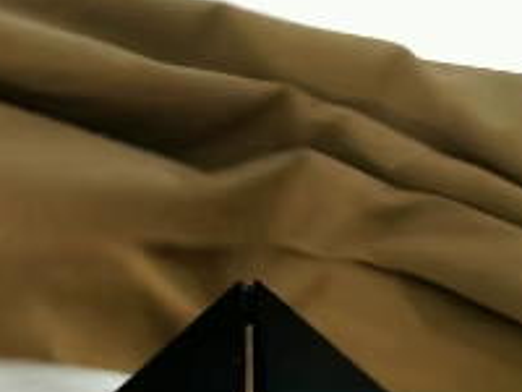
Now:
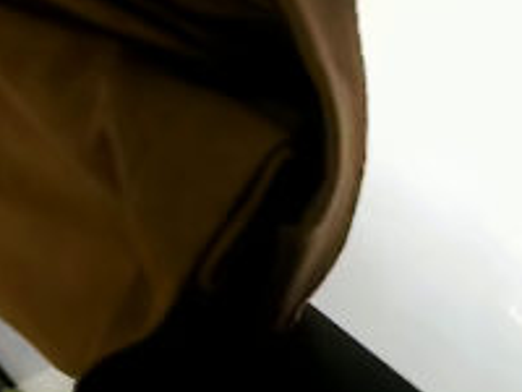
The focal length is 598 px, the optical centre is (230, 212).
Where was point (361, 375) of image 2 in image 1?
on the gripper
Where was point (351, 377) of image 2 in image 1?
on the gripper
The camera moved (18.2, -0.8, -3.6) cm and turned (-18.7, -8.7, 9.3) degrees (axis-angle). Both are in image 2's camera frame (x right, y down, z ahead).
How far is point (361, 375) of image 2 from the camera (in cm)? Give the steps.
In image 1: it moves with the camera, so can't triangulate
Depth ≈ 11.1 cm
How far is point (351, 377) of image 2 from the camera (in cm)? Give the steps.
In image 1: it moves with the camera, so can't triangulate
Depth ≈ 11.0 cm
